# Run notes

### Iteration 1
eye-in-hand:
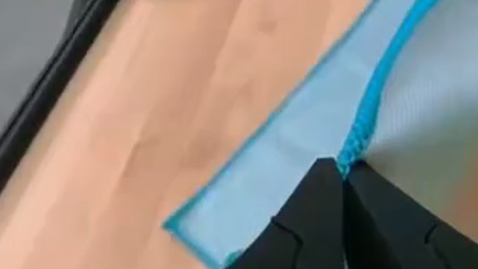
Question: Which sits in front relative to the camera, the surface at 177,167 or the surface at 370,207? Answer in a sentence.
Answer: For the surface at 177,167 versus the surface at 370,207, closer to the camera is the surface at 370,207.


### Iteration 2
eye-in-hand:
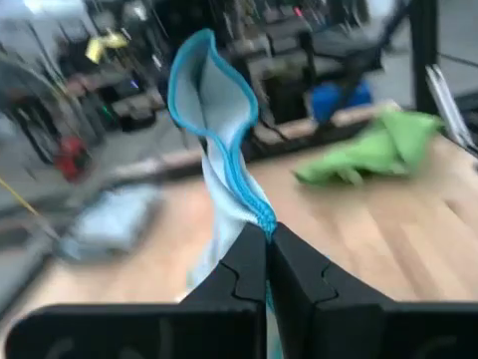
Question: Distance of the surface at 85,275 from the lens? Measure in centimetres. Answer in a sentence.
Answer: The distance between the lens and the surface at 85,275 is 52.2 centimetres.

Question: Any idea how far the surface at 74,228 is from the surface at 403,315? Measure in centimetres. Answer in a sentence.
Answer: The distance from the surface at 74,228 to the surface at 403,315 is 61.5 centimetres.

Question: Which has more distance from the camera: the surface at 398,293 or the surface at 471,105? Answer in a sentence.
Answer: Of the surface at 471,105 and the surface at 398,293, the one sitting further away is the surface at 471,105.


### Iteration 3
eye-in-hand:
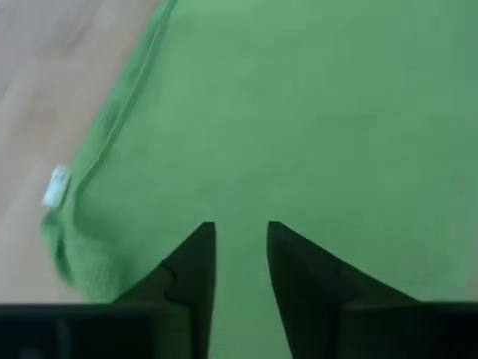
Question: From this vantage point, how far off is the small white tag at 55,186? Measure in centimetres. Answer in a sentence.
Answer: The distance between the lens and the small white tag at 55,186 is 17.6 centimetres.

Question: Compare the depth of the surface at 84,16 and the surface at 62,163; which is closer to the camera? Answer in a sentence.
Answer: Between the surface at 84,16 and the surface at 62,163, the one more in the foreground is the surface at 62,163.

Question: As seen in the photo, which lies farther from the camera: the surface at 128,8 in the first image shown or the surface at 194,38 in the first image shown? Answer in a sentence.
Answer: Of the surface at 128,8 in the first image shown and the surface at 194,38 in the first image shown, the more remote from the camera is the surface at 128,8 in the first image shown.

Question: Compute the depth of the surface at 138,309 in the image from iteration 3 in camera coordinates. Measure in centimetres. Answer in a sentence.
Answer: Looking through the camera, the surface at 138,309 in the image from iteration 3 is about 3.4 centimetres away.


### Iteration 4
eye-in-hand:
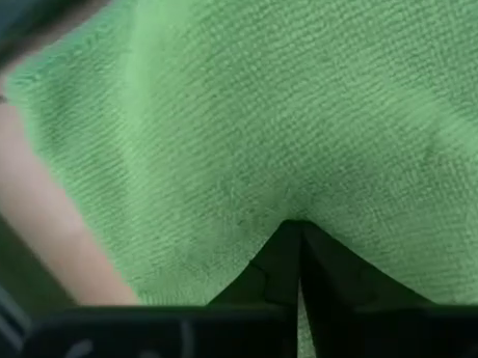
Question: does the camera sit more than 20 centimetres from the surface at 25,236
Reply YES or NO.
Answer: NO

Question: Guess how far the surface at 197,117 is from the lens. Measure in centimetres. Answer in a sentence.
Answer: The camera's distance to the surface at 197,117 comes out to 9.8 centimetres.

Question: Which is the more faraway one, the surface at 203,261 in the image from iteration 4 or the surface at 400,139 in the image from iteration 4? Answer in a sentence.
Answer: When the surface at 203,261 in the image from iteration 4 and the surface at 400,139 in the image from iteration 4 are compared by camera distance, the farther is the surface at 203,261 in the image from iteration 4.

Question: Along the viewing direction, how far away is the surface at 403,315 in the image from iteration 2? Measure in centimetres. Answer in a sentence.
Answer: The distance from the camera to the surface at 403,315 in the image from iteration 2 is 3.5 centimetres.

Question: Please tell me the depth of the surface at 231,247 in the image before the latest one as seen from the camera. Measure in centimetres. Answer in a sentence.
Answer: From the lens, the surface at 231,247 in the image before the latest one is about 16.1 centimetres away.

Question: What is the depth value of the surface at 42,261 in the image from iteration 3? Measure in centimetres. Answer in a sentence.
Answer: The surface at 42,261 in the image from iteration 3 has a depth from the camera of 16.4 centimetres.

